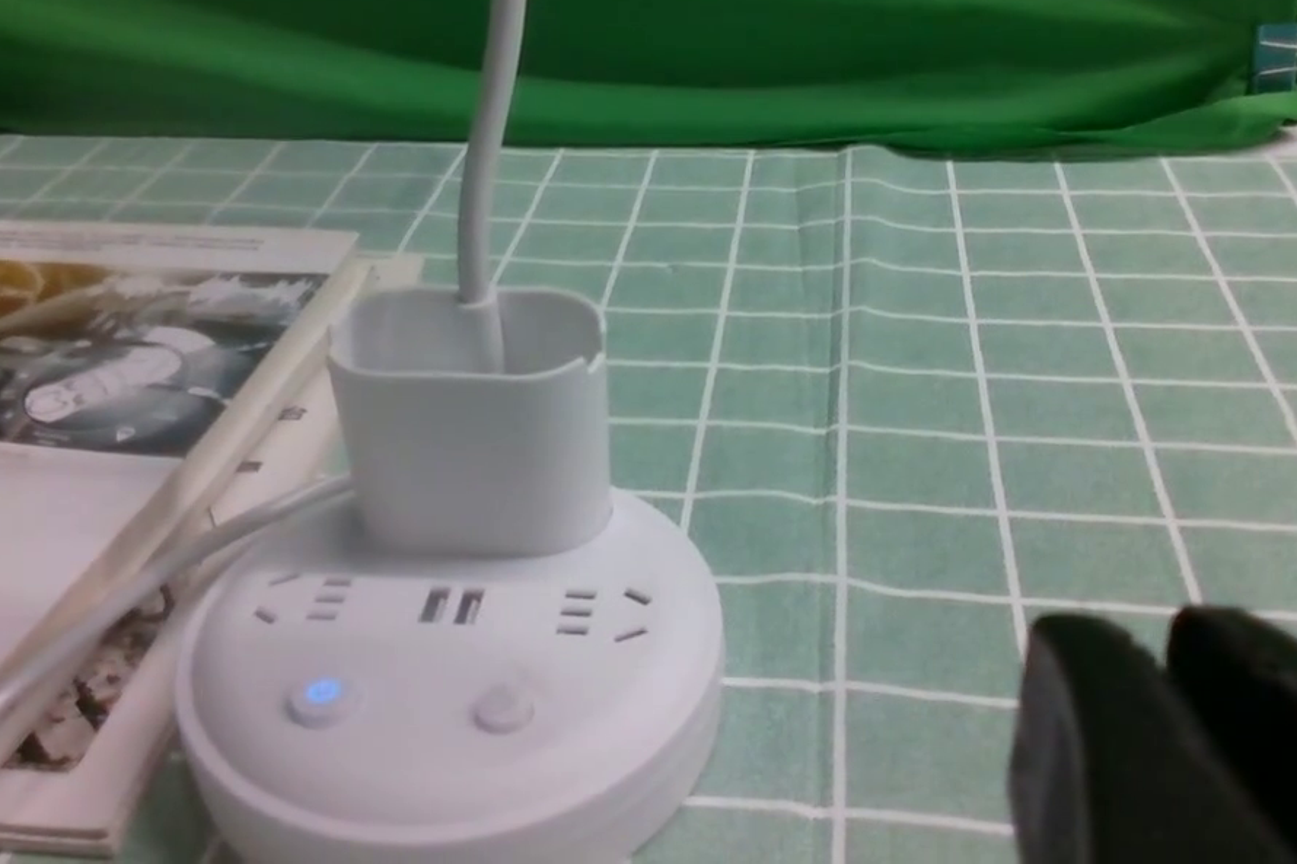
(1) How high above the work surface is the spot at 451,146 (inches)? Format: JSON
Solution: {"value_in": 0.0}
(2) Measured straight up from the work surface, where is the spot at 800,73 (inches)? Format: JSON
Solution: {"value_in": 1.2}
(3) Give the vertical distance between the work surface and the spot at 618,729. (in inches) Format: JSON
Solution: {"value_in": 1.2}
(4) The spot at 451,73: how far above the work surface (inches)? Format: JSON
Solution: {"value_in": 1.2}
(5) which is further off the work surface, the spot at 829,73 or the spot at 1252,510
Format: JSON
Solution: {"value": "spot at 829,73"}
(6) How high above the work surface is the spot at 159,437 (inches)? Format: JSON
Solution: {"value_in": 1.4}
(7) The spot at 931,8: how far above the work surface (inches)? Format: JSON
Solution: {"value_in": 2.5}
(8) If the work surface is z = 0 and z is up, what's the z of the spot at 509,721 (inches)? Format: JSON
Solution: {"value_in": 1.3}
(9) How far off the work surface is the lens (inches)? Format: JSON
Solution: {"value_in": 10.3}
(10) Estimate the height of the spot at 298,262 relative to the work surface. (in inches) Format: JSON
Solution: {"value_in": 1.5}
